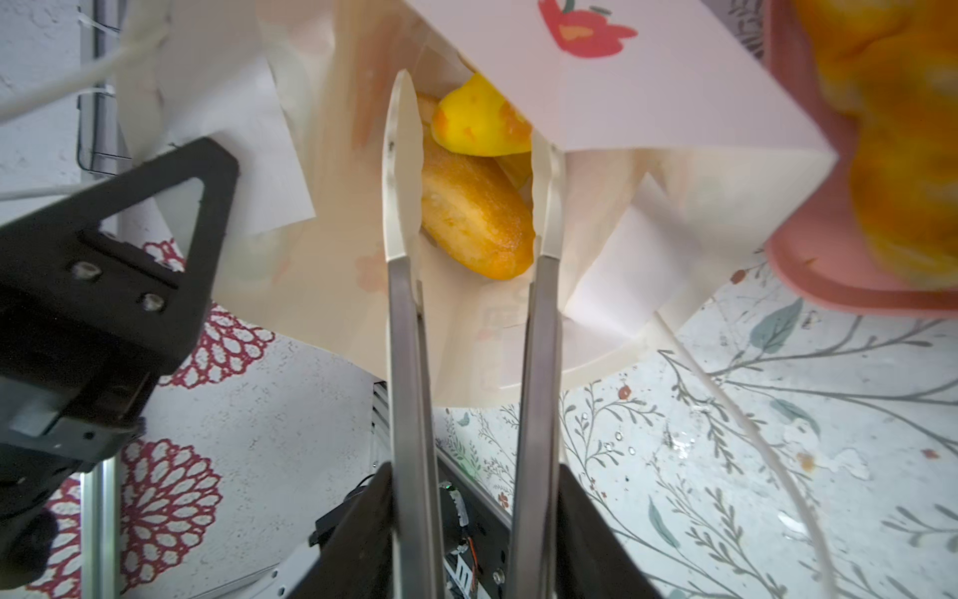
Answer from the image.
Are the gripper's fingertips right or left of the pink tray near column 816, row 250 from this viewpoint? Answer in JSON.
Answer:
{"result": "left"}
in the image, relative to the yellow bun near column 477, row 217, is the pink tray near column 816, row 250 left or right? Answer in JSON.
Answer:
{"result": "right"}
